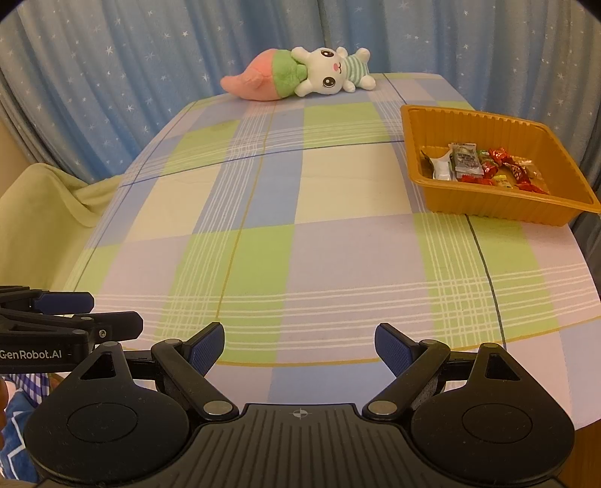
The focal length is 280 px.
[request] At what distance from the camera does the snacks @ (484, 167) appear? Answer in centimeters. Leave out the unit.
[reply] 31.4
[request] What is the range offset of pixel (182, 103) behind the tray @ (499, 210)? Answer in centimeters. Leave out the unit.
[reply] 55.7
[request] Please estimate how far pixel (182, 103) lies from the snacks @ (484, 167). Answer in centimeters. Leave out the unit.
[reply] 94.9
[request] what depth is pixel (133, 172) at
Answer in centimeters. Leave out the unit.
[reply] 54.7
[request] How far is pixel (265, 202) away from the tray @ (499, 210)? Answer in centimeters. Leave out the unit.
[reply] 30.9
